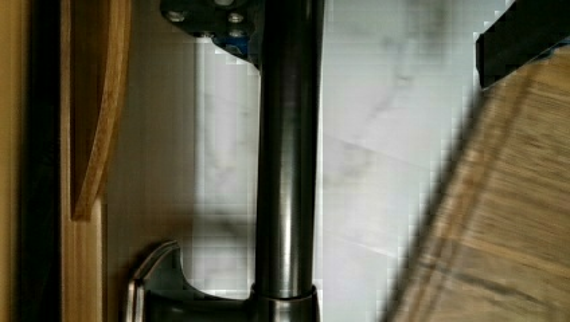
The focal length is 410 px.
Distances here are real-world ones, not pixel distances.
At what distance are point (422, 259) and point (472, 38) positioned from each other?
11.7 cm

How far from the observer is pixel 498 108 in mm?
206

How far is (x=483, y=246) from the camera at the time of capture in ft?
0.693

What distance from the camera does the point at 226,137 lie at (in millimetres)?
227

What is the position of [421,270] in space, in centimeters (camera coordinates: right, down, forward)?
(6.7, 5.8, 21.3)

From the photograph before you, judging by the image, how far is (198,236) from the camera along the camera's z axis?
0.230m

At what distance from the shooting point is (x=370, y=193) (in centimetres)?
22.5

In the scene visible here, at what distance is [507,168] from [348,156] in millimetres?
79

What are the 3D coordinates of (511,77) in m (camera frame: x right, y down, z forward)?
(0.109, -0.039, 0.205)

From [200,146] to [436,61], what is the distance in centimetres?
13.3

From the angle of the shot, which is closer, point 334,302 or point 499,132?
point 499,132

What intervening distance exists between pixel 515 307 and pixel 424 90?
0.121 metres

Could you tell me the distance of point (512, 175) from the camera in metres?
0.208

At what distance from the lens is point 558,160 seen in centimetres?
20.7

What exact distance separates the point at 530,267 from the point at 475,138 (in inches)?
2.83

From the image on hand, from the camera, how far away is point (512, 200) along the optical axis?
0.209 meters

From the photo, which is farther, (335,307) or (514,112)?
(335,307)

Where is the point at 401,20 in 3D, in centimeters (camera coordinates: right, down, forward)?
(5.8, -7.2, 21.8)

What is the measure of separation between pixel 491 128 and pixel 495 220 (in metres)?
0.047

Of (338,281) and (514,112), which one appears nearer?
(514,112)

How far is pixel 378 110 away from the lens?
0.222m
